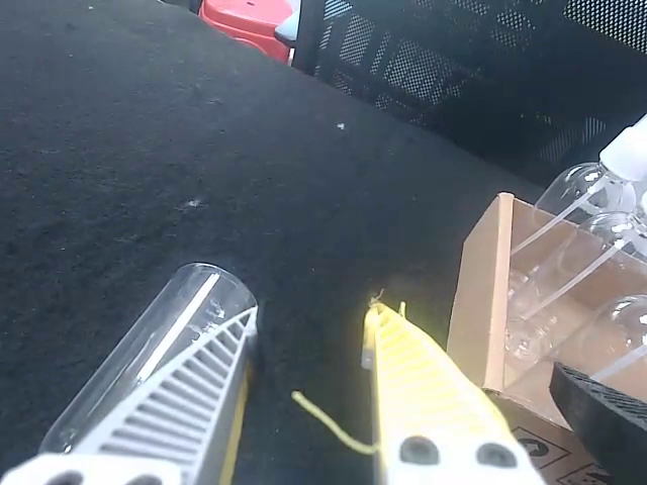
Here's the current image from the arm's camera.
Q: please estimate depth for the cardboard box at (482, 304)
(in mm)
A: 223
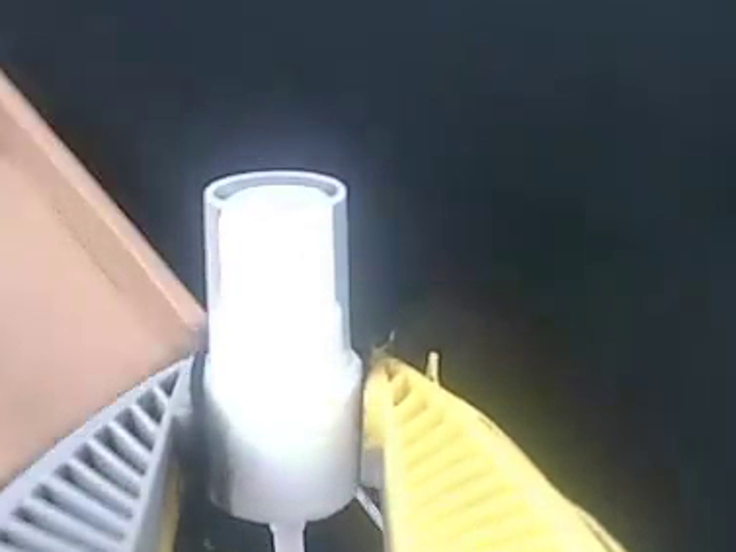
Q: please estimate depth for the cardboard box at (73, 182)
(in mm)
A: 291
